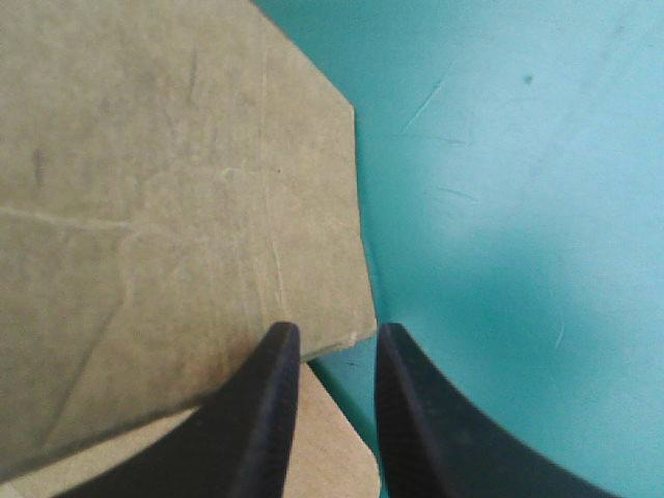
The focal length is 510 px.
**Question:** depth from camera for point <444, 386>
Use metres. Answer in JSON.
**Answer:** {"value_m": 0.09}

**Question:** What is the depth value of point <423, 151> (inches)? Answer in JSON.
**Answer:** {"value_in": 9}

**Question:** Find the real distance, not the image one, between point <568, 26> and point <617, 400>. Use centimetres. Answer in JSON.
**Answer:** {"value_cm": 15}

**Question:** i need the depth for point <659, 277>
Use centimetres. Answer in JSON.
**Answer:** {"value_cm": 19}

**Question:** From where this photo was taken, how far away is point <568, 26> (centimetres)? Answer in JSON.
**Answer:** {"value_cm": 21}

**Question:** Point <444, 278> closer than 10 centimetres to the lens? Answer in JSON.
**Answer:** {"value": false}

